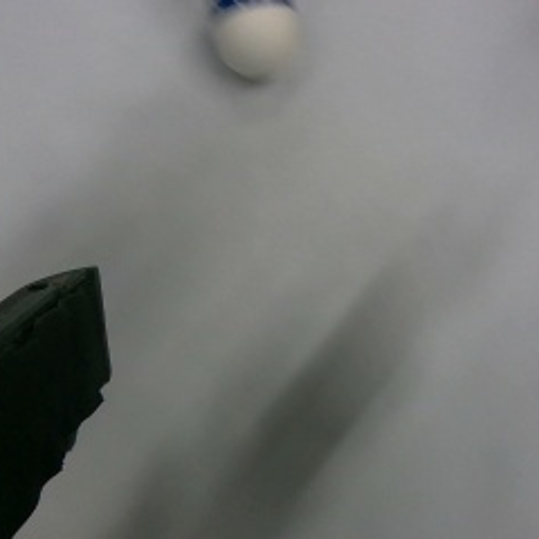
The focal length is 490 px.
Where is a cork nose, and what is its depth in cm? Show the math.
Position in the image: (254, 37)
Edge pixels: (212, 41), (299, 41)
Size in pixels = 299 - 212 = 87 px
Actual size ≈ 2.7 cm
Distance from the camera = focal length · actual size / size in pixels = 490 · 2.7 / 87 = 15.2 cm
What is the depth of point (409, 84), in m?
0.17
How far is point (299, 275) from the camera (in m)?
0.16
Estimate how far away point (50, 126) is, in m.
0.15
